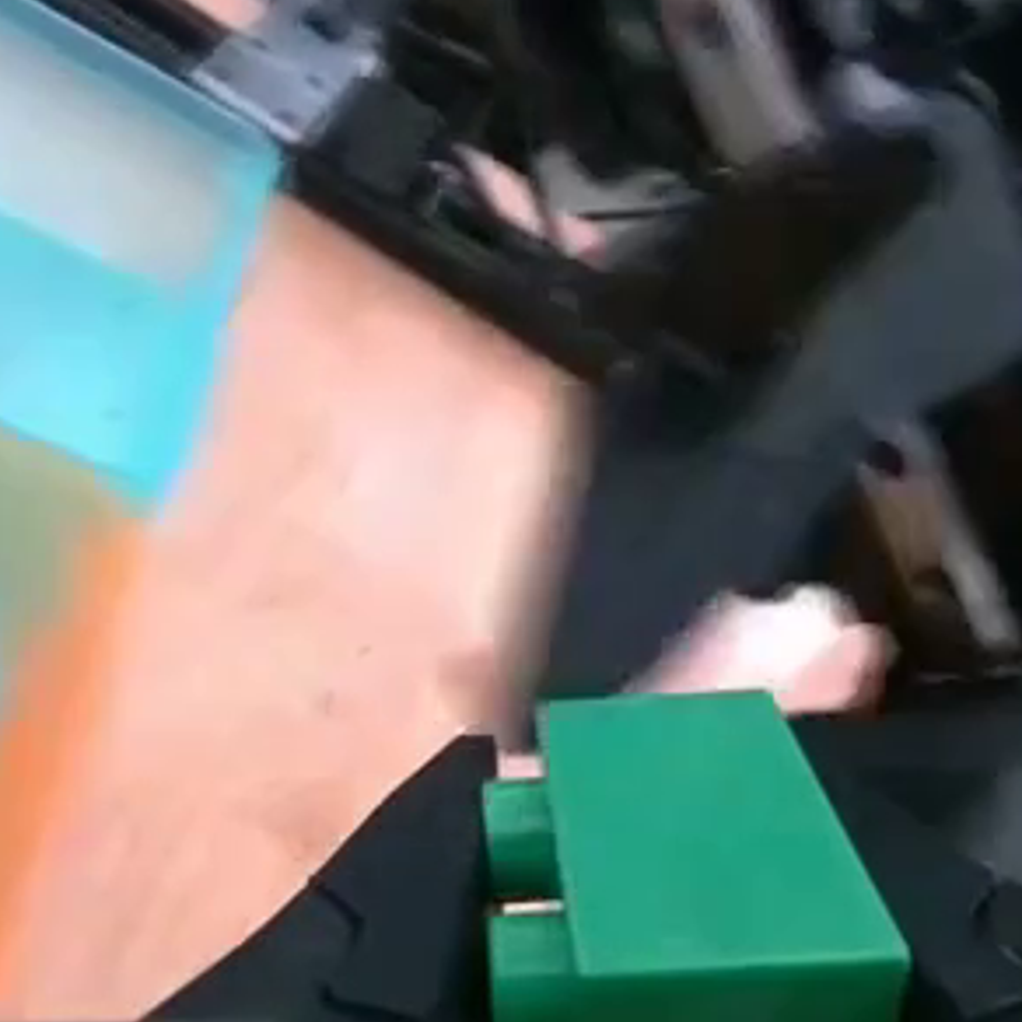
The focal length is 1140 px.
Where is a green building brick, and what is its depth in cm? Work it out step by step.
Pixel: (708, 981)
Edge pixels: (491, 954), (900, 941)
Span in pixels = √((900 − 491)² + (954 − 941)²) = 409 px
Physical span ≈ 2.6 cm
Distance = focal length × physical span ÷ span in pixels = 1140 × 2.6 ÷ 409 = 7.2 cm
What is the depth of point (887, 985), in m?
0.066
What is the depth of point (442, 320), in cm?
50.0
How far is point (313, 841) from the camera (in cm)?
28.3
